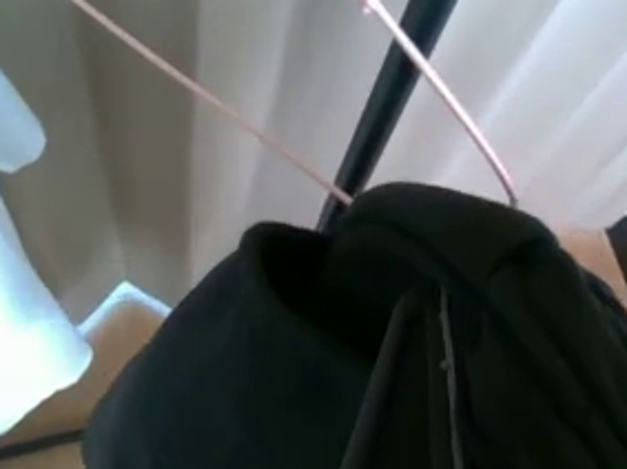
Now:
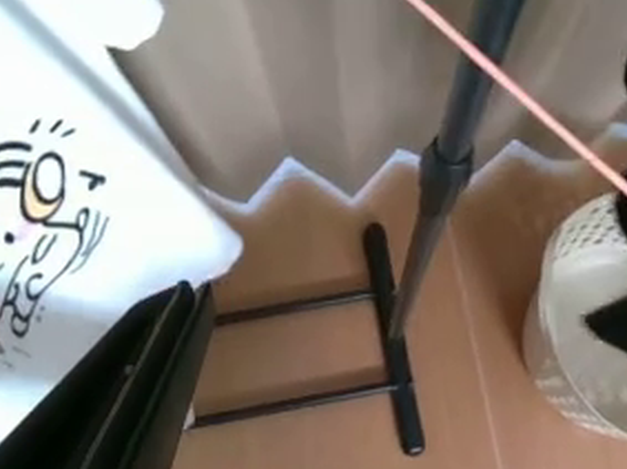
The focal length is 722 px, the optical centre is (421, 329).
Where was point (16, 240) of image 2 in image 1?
out of view
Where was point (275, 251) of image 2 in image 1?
[106, 366]
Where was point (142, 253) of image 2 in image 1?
[5, 359]
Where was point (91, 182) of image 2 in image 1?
out of view
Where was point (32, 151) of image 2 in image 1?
out of view
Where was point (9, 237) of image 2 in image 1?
out of view
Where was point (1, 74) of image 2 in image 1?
out of view
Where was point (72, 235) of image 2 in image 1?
out of view
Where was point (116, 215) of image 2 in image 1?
out of view
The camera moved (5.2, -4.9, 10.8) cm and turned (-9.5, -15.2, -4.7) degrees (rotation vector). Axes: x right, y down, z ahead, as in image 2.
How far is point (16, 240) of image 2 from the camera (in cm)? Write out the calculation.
Match in image 1: out of view, so can't triangulate
Depth ≈ 49.4 cm
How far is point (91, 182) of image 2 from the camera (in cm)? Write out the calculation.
Match in image 1: out of view, so can't triangulate
Depth ≈ 54.2 cm
